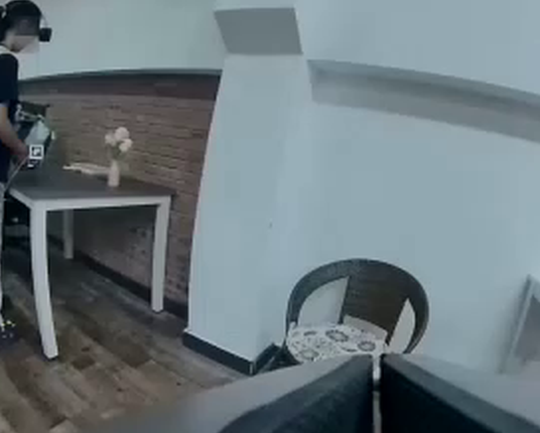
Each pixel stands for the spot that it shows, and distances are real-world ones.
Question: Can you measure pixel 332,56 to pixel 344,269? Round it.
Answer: Roughly 36 inches.

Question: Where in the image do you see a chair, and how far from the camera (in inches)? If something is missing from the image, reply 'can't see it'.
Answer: 360,292, 48 inches

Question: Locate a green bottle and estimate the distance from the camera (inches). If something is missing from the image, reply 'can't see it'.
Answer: can't see it

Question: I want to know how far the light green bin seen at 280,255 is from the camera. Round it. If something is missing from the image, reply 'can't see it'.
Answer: can't see it

